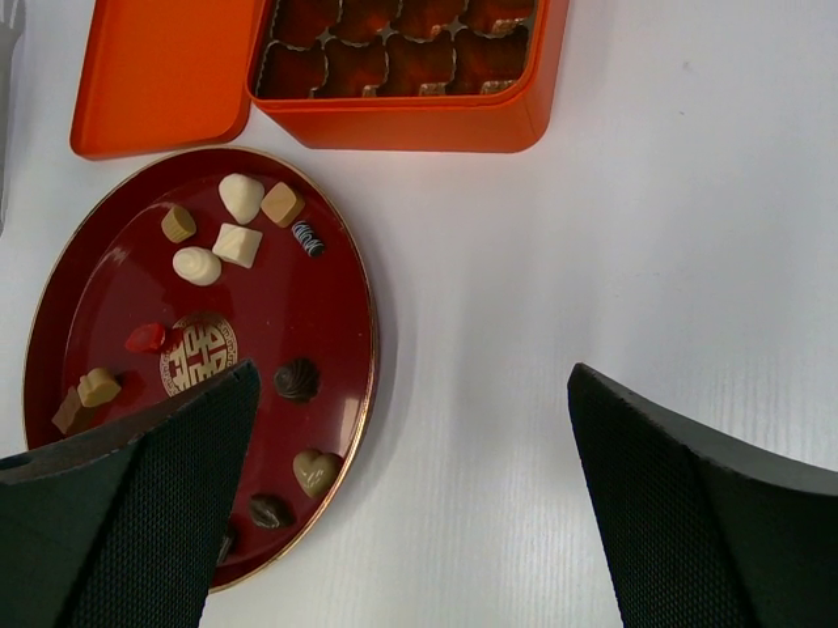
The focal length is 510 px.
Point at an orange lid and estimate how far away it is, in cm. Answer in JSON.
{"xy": [161, 85], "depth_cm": 43.2}
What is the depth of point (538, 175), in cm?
30.4
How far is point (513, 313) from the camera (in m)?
0.295
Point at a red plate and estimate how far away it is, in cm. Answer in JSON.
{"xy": [297, 306], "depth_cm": 34.4}
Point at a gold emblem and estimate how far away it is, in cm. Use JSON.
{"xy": [204, 349], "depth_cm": 36.4}
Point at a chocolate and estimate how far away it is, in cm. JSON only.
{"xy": [295, 380], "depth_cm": 31.8}
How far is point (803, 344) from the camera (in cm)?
24.4
